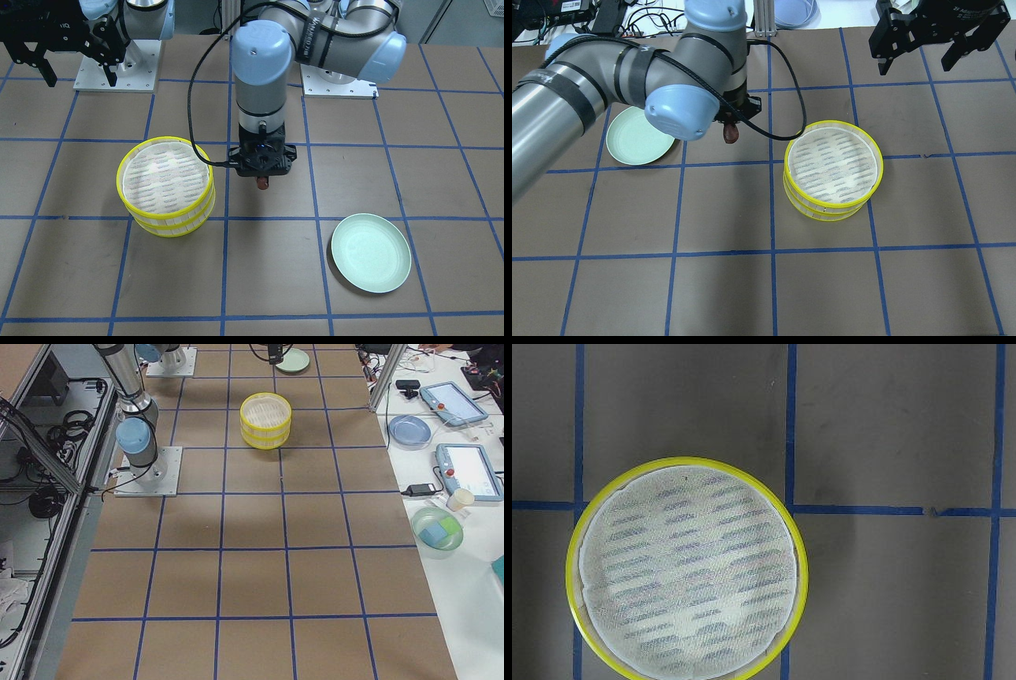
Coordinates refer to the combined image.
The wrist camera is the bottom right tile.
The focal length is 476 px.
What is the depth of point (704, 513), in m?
0.467
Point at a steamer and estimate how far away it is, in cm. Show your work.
Pixel: (688, 575)
Edges: (566, 576), (808, 576)
Size in the image = 808 - 566 = 242 px
Real size: about 22.6 cm
Distance = focal length * real size / size in the image = 476 * 22.6 / 242 = 44.5 cm
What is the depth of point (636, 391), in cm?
54.7
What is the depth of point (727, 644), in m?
0.472
